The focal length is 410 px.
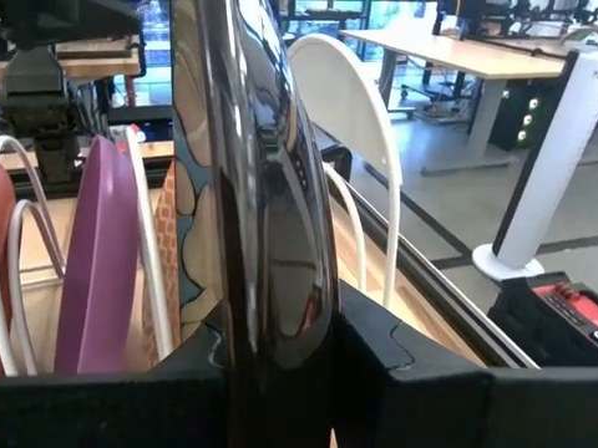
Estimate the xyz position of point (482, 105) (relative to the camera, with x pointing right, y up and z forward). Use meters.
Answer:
(1.155, 0.753, 2.644)

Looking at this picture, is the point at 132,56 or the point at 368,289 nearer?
the point at 368,289

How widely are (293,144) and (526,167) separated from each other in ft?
6.040

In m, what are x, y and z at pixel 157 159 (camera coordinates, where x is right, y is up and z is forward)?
(-0.218, 0.099, 0.607)

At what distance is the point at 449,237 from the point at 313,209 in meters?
2.135

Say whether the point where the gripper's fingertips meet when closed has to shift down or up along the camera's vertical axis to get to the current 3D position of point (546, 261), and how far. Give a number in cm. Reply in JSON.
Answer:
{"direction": "down", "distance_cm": 15.5}

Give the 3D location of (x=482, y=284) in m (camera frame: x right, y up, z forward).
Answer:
(0.768, -0.254, 1.770)

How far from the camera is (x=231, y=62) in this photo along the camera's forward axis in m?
0.070

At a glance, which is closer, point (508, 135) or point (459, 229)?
point (459, 229)

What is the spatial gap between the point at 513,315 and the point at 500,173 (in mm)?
1833

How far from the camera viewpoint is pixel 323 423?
7.3 centimetres

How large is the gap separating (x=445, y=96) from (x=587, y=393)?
13.140 feet

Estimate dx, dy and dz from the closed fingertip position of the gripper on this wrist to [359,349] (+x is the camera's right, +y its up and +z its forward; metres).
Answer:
(0.009, -0.004, -0.039)

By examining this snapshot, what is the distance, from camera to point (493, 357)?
1.115 feet

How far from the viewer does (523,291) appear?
1156mm

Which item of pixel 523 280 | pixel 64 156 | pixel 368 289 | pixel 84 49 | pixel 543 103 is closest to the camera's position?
pixel 368 289

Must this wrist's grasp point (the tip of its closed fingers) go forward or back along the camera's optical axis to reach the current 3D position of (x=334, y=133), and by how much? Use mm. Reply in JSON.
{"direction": "forward", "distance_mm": 154}

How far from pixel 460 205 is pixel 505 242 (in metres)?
0.602

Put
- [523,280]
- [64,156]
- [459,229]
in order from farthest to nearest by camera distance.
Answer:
[459,229] > [523,280] > [64,156]

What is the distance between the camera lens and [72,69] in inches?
57.02

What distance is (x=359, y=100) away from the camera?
22.8cm

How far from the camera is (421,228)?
213.7 centimetres

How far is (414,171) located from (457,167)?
0.963 feet

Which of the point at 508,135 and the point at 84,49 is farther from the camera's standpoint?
the point at 508,135

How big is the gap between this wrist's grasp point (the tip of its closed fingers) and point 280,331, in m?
0.041

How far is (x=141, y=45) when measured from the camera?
1758mm

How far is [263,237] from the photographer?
0.070m
